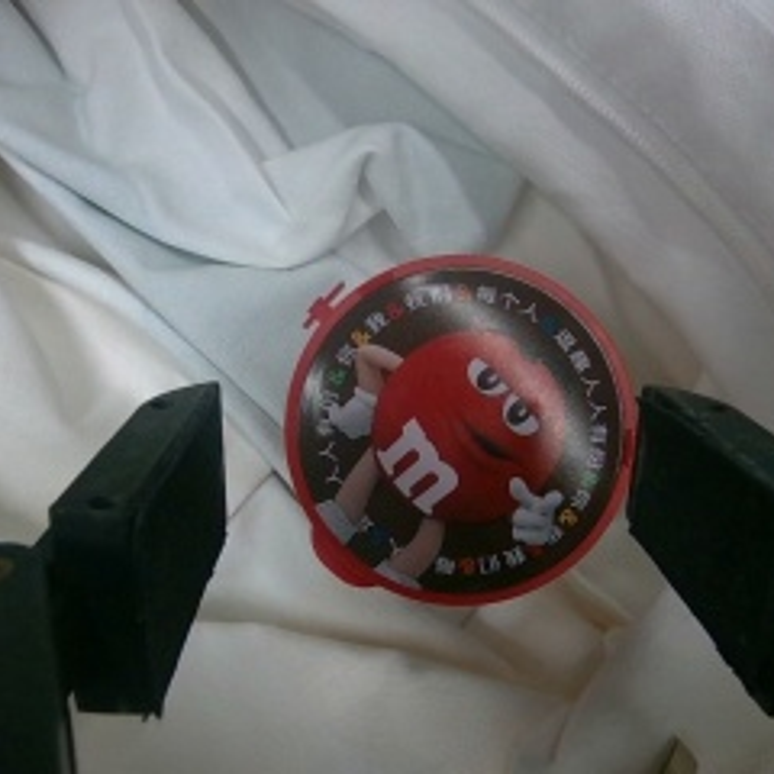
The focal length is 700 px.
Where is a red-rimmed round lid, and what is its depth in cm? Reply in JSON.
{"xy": [462, 411], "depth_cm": 12.4}
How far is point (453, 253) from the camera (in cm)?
19.1
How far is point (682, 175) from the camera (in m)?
0.14
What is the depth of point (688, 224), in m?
0.14
